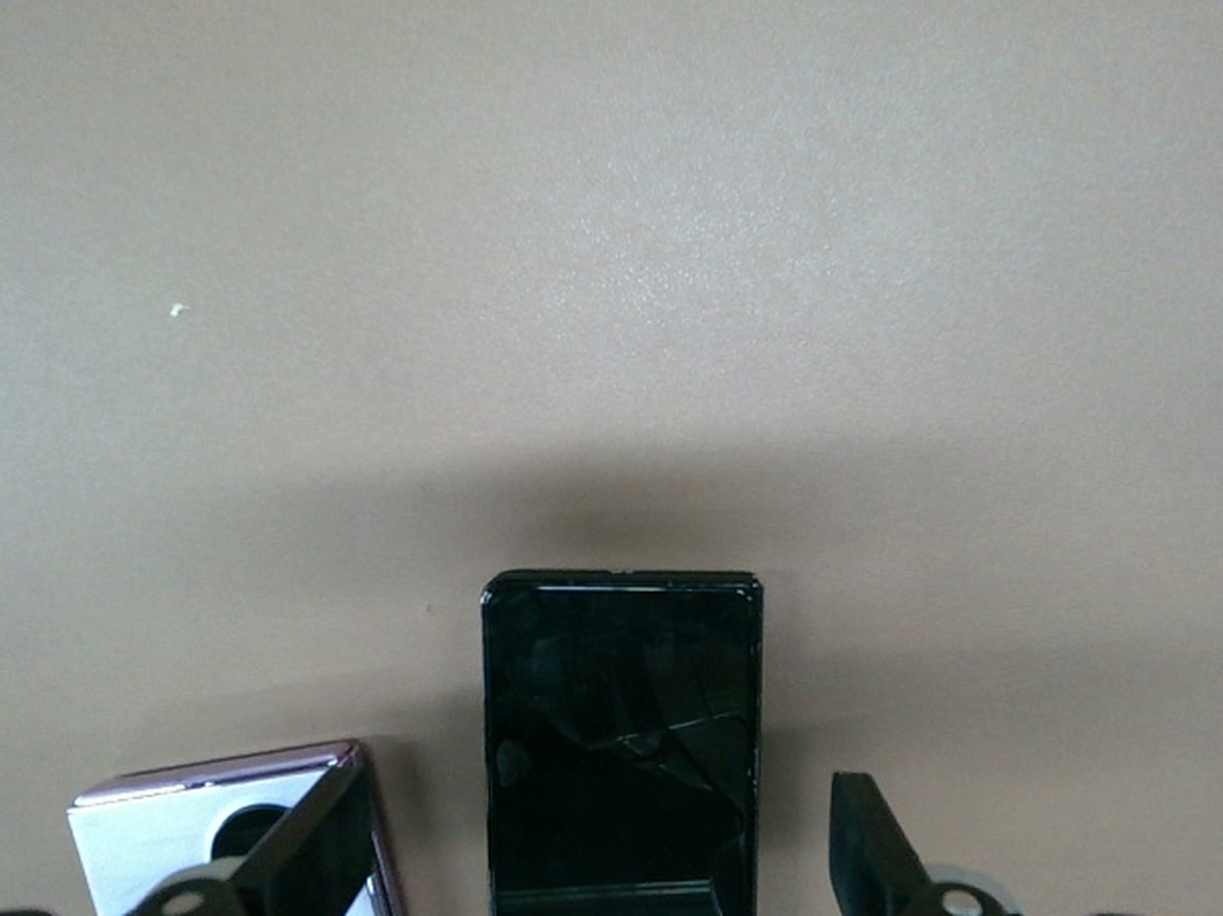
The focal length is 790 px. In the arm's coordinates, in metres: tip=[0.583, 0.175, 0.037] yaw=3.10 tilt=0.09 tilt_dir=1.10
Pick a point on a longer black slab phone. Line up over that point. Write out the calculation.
Longer black slab phone: pixel (620, 674)
Spot straight below the gripper: (616, 717)
Gap right in the image ≈ 0.002 m
Gap up in the image ≈ 0.011 m
Image right, in the arm's axes = (cos(yaw), sin(yaw)) = (cos(3.10), sin(3.10)) = (-0.999, 0.042)
Image up, in the arm's axes = (-sin(yaw), cos(yaw)) = (-0.042, -0.999)
Move = gap right * image right + gap up * image up = 0.002 * (-0.999, 0.042) + 0.011 * (-0.042, -0.999) = (-0.002, -0.011) m
Target = tip + move = (0.583, 0.175) + (-0.002, -0.011) = (0.581, 0.164) m
Length of the move = sqrt((-0.002)^2 + (-0.011)^2) = 0.011 m
Lined up before moving (within 0.02 m)? 0.011 < 0.02, so yes
